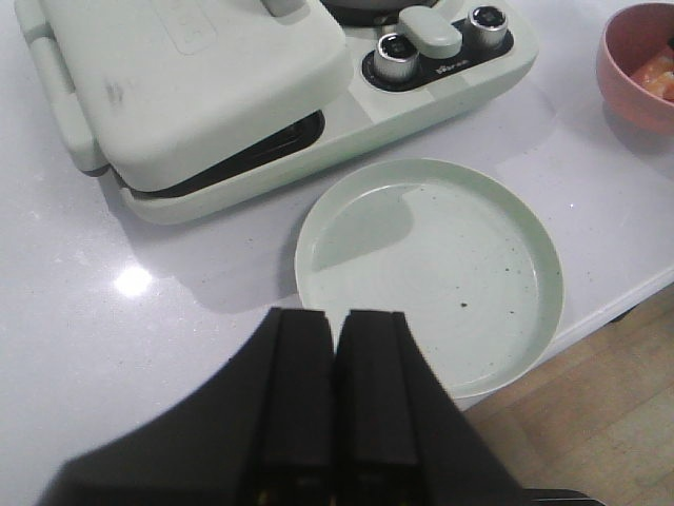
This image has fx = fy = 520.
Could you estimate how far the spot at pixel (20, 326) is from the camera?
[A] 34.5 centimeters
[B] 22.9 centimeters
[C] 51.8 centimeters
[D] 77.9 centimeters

[A] 34.5 centimeters

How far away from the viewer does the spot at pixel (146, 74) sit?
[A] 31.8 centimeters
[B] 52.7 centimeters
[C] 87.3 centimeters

[A] 31.8 centimeters

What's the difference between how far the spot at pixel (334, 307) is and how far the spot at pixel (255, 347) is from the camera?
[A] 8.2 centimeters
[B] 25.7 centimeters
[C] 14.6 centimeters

[B] 25.7 centimeters

